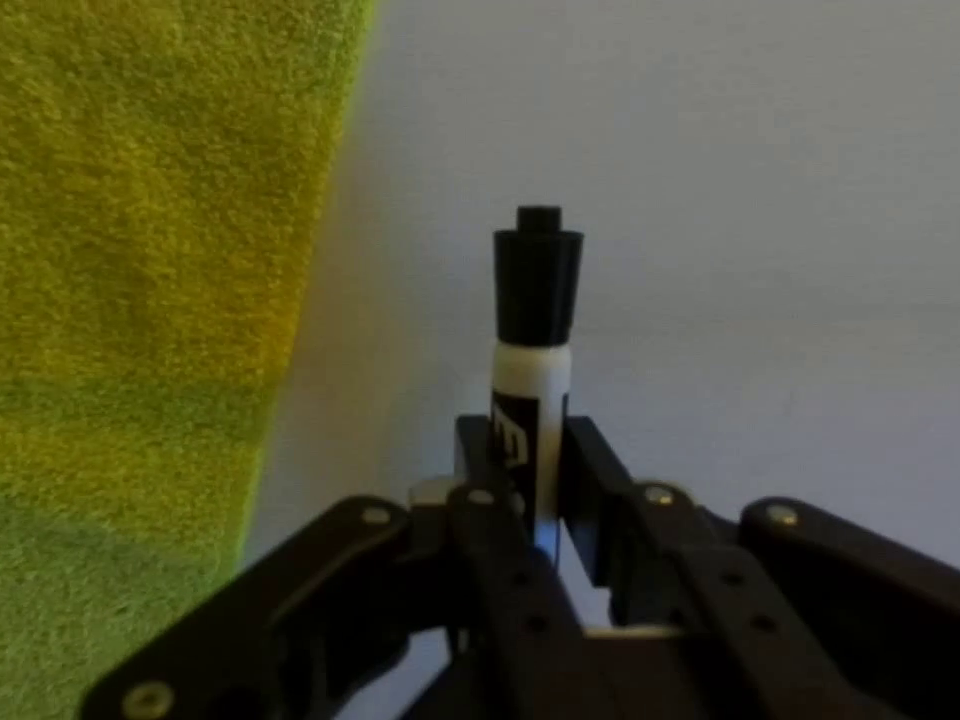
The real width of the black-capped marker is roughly 1.6 cm.
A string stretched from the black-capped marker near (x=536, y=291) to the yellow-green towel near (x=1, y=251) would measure 12.5 cm.
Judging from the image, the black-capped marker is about 6.1 cm long.
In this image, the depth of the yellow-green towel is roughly 17.4 cm.
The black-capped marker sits 14.3 cm from the camera.
